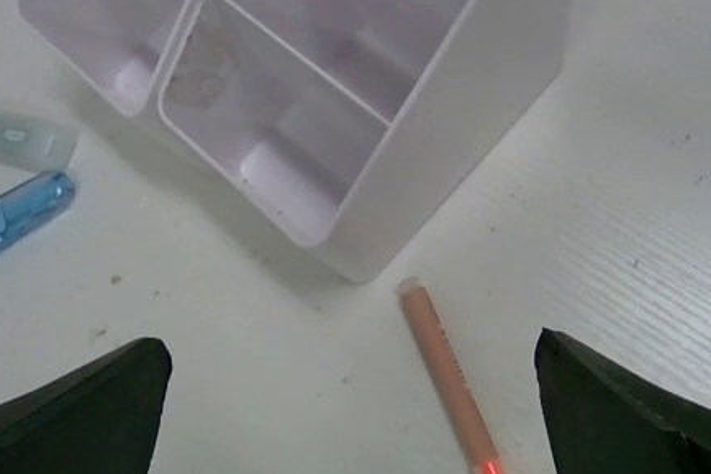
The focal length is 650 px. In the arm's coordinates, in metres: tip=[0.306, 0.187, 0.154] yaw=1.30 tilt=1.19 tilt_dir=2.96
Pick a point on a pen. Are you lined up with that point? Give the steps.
Pen: pixel (461, 417)
Where the gripper would land if it went straight down: (432, 403)
Gap right in the image ≈ 0.012 m
Gap up in the image ≈ -0.006 m
Image right, in the arm's axes = (cos(yaw), sin(yaw)) = (cos(1.30), sin(1.30)) = (0.267, 0.964)
Image up, in the arm's axes = (-sin(yaw), cos(yaw)) = (-0.964, 0.267)
Move = gap right × image right + gap up × image up = 0.012 × (0.267, 0.964) + (-0.006) × (-0.964, 0.267) = (0.009, 0.010) m
Goal = tip + move = (0.306, 0.187) + (0.009, 0.010) = (0.315, 0.197) m
Distance to move = √(0.009² + 0.010²) = 0.013 m
Lined up (within 0.02 m)? 0.013 < 0.02, so yes
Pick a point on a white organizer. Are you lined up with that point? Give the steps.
White organizer: pixel (485, 81)
Where the gripper would land if it went straight down: (432, 403)
Gap right in the image ≈ 0.033 m
Gap up in the image ≈ 0.106 m
Image right, in the arm's axes = (cos(yaw), sin(yaw)) = (cos(1.30), sin(1.30)) = (0.267, 0.964)
Image up, in the arm's axes = (-sin(yaw), cos(yaw)) = (-0.964, 0.267)
Move = gap right × image right + gap up × image up = 0.033 × (0.267, 0.964) + 0.106 × (-0.964, 0.267) = (-0.093, 0.060) m
Goal = tip + move = (0.306, 0.187) + (-0.093, 0.060) = (0.213, 0.247) m
Distance to move = √((-0.093)² + 0.060²) = 0.111 m
Lined up (within 0.02 m)? 0.111 ≥ 0.02, so no
